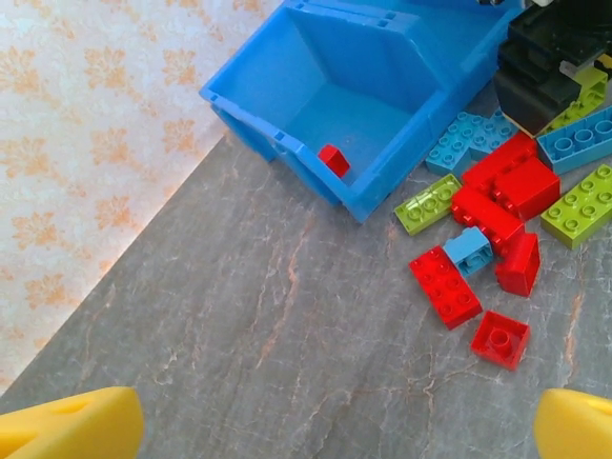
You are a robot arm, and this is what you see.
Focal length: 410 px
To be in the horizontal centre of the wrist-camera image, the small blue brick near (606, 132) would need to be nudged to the left.
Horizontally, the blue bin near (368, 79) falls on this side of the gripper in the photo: right
